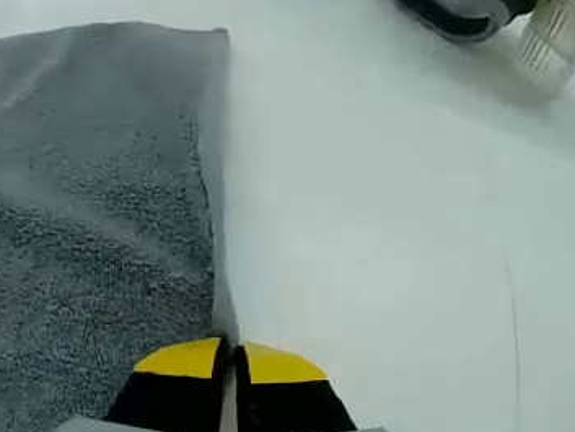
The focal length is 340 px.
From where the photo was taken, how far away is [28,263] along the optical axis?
0.11 m

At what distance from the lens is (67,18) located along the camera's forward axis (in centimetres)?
22.5

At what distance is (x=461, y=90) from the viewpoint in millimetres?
259

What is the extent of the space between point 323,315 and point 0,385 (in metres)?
0.13

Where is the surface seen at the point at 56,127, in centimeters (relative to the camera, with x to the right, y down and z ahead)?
(-12.0, -4.5, 14.6)

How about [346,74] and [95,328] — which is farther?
[346,74]

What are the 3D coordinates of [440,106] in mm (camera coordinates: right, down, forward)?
(120, -79, 236)

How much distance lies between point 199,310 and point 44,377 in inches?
2.55

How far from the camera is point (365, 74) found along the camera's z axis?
0.24 meters

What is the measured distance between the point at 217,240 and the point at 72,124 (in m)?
0.10

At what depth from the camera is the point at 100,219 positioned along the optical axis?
12.7cm

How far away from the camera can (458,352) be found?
0.14 m

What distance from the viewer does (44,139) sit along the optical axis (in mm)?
141

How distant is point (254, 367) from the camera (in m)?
0.09

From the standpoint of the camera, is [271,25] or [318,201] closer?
[318,201]

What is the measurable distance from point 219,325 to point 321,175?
9.4cm

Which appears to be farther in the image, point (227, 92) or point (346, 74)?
point (346, 74)

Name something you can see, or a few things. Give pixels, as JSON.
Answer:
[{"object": "clear glass vase", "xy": [554, 33]}]
